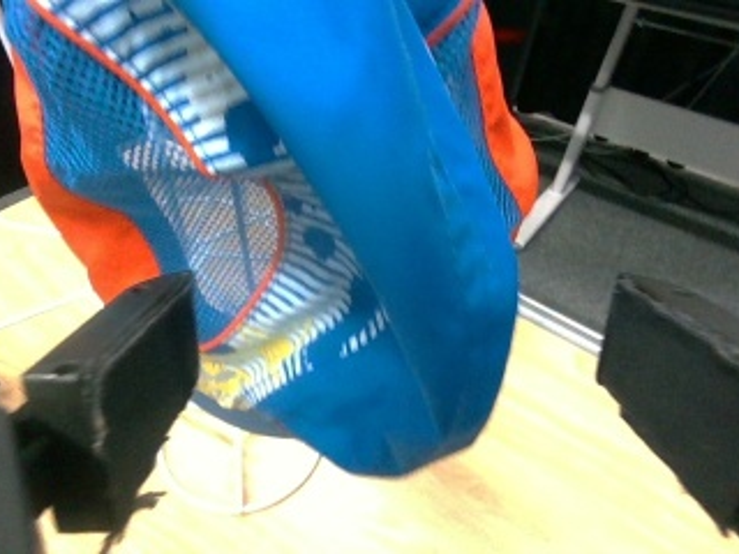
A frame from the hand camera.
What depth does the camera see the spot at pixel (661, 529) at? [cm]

39.1 centimeters.

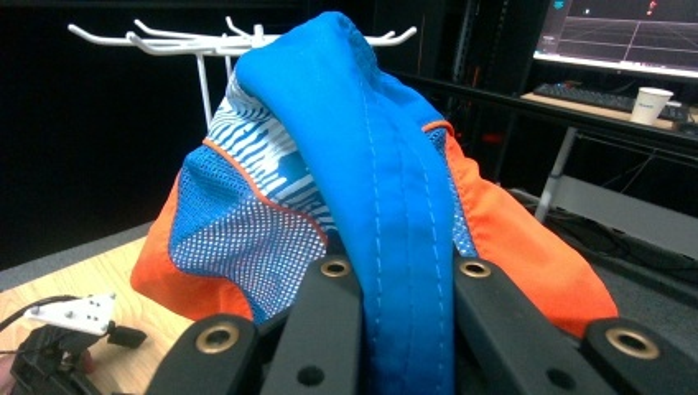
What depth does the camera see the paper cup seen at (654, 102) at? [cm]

100.3 centimeters.

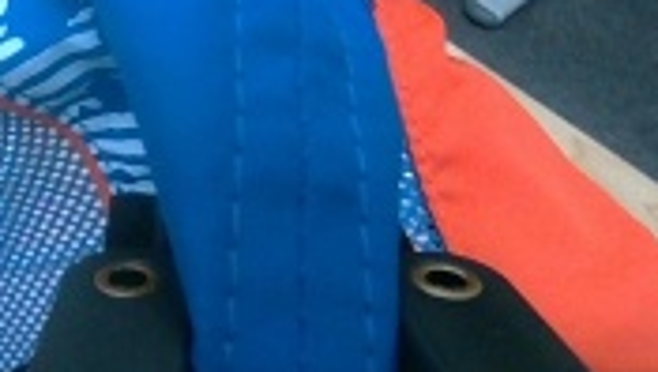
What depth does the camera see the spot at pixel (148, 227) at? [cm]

9.1 centimeters.

